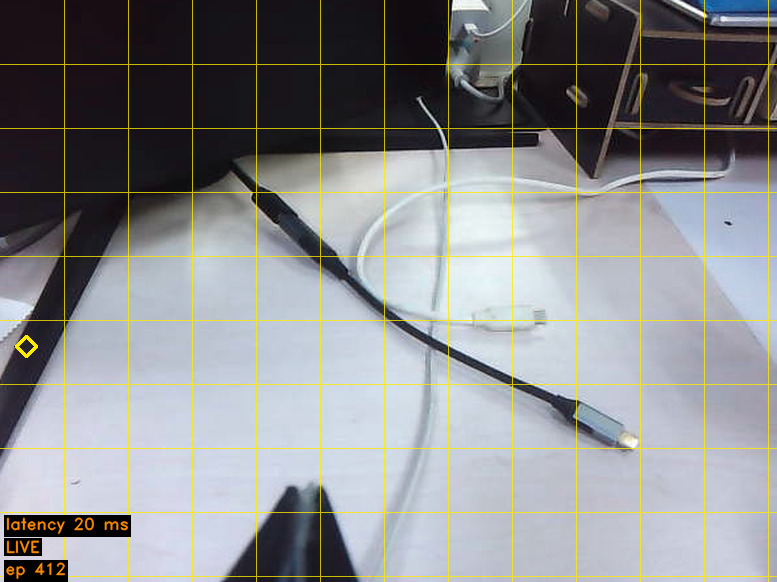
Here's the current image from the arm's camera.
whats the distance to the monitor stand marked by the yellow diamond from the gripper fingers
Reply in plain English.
From the fingertips, the distance to the monitor stand marked by the yellow diamond comes to 25.0 cm.

